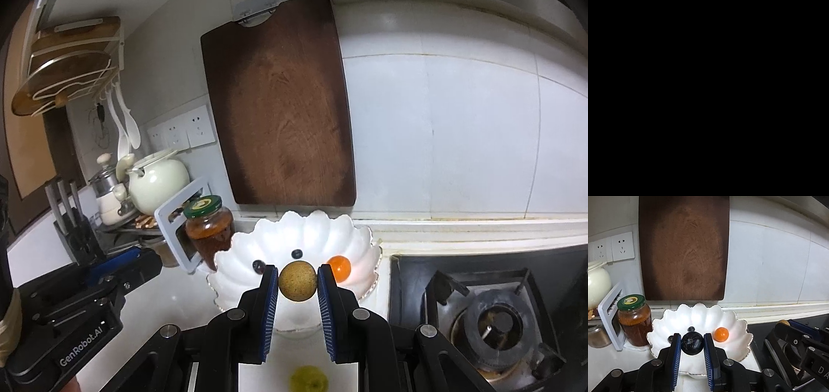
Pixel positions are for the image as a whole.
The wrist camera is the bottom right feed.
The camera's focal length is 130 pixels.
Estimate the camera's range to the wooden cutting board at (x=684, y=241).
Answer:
365 mm
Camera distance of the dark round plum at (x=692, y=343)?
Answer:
112 mm
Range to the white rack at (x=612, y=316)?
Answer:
292 mm
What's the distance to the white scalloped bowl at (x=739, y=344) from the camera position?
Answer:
360 mm
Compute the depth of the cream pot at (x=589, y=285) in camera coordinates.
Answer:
257 mm
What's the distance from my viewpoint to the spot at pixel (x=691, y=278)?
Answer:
413 mm
